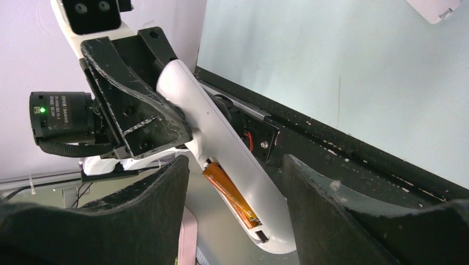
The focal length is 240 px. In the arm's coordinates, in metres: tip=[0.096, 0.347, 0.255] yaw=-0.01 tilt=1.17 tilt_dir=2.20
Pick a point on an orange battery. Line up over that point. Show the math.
Orange battery: at (215, 175)
Where the gripper would land: (396, 141)
Gap right in the picture ≈ -0.003 m
Gap up in the picture ≈ -0.009 m
Picture right, in the arm's axes = (cos(yaw), sin(yaw)) = (cos(-0.01), sin(-0.01)) = (1.000, -0.010)
Picture up, in the arm's axes = (-sin(yaw), cos(yaw)) = (0.010, 1.000)
Move = gap right × picture right + gap up × picture up = -0.003 × (1.000, -0.010) + (-0.009) × (0.010, 1.000) = (-0.003, -0.009) m
Goal = tip + move = (0.096, 0.347) + (-0.003, -0.009) = (0.093, 0.338) m
Length of the move = √((-0.003)² + (-0.009)²) = 0.009 m
Already lined up (within 0.02 m)? 0.009 < 0.02, so yes
